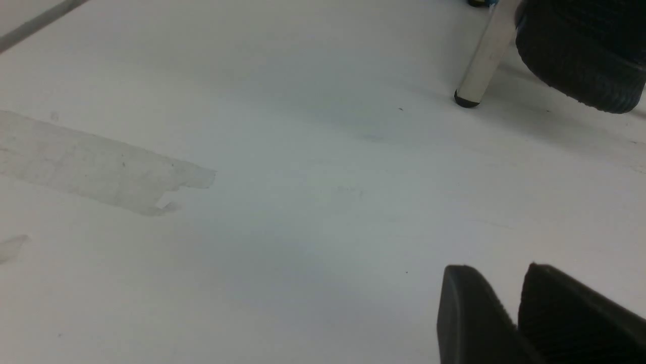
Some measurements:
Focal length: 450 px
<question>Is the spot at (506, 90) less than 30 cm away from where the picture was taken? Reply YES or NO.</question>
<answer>NO.</answer>
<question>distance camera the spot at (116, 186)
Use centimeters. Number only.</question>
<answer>26.2</answer>
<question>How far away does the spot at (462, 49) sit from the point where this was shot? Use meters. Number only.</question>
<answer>0.470</answer>
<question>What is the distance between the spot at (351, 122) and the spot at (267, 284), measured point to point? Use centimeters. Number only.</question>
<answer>15.7</answer>
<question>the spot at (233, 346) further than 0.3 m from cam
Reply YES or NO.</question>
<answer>NO.</answer>
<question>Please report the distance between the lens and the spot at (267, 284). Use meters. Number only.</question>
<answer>0.237</answer>
